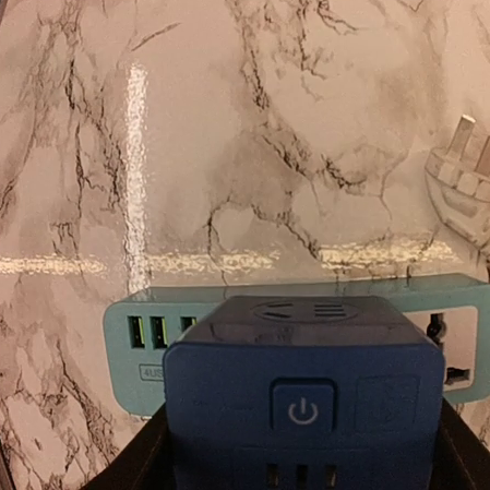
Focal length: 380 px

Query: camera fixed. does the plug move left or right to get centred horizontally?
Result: Left
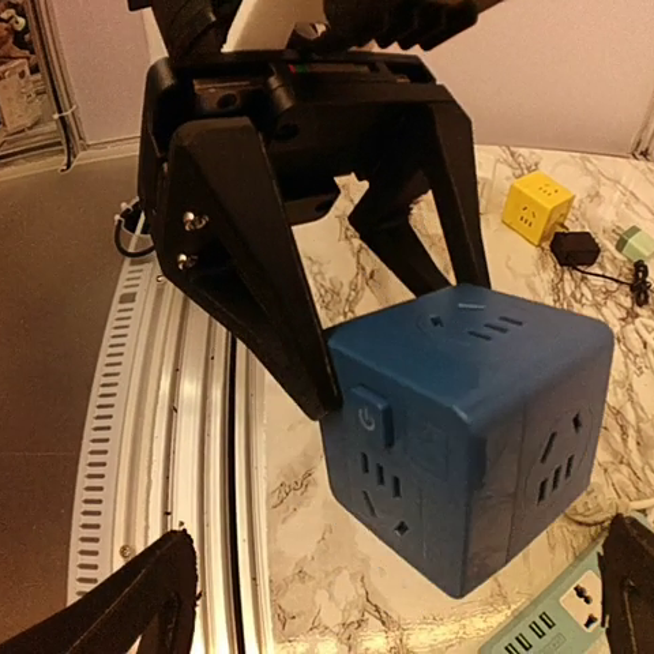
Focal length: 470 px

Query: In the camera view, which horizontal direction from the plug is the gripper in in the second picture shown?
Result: Left
